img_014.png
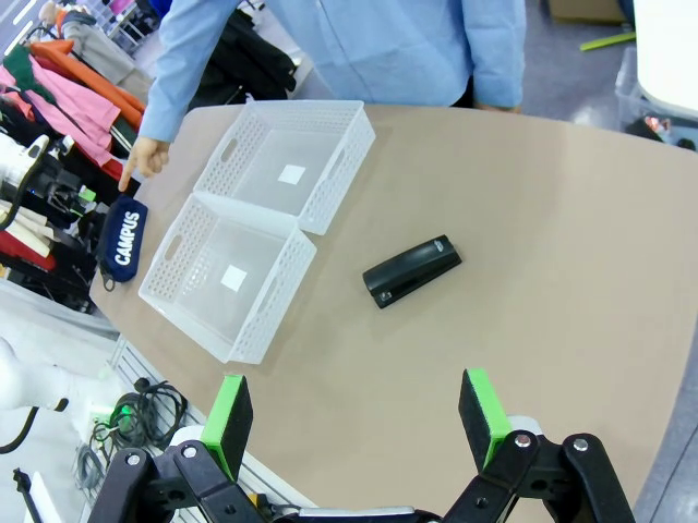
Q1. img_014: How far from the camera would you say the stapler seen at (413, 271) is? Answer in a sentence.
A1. The stapler seen at (413, 271) has a depth from the camera of 457 mm.

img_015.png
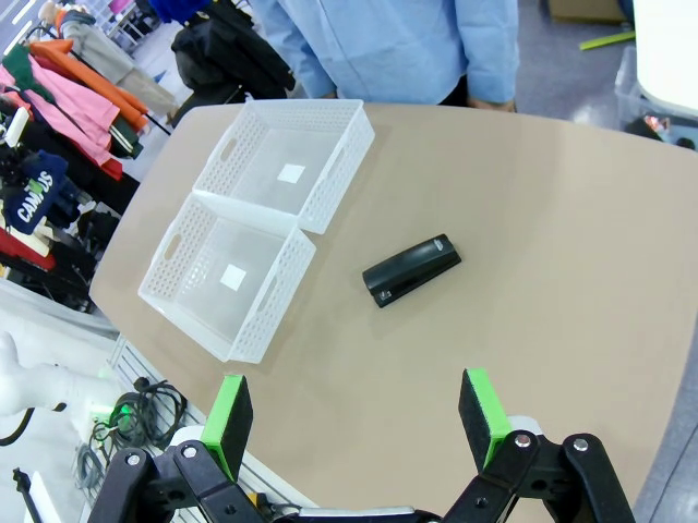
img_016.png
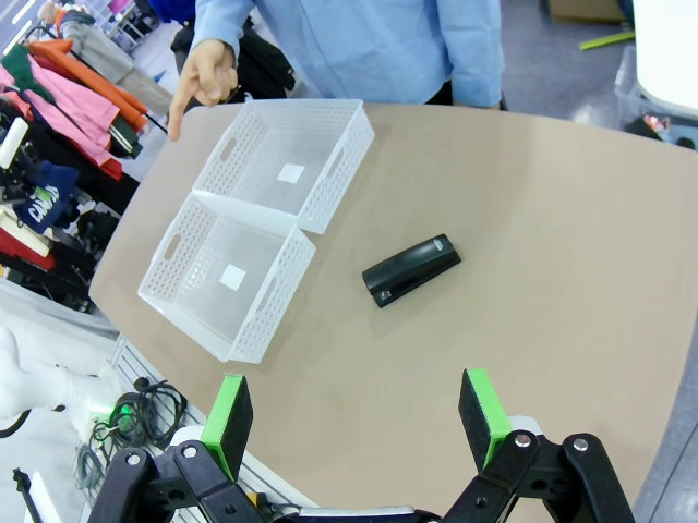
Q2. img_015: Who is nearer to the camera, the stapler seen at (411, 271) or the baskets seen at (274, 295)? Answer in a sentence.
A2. Between the stapler seen at (411, 271) and the baskets seen at (274, 295), the one closer to the camera is the stapler.

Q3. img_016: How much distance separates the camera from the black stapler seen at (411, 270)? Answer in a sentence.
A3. The black stapler seen at (411, 270) is at a depth of 457 mm.

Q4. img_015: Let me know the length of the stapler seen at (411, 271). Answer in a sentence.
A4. The maximum extent of the stapler seen at (411, 271) is roughly 112 mm.

